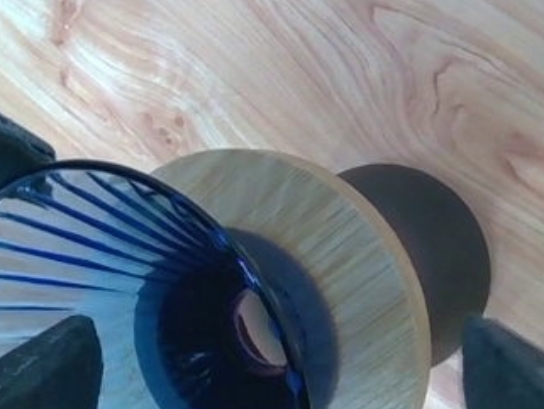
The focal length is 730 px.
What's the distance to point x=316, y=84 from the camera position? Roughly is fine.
33 cm, roughly.
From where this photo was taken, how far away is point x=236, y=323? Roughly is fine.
21 cm from the camera.
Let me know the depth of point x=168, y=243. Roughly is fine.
Roughly 18 cm from the viewpoint.
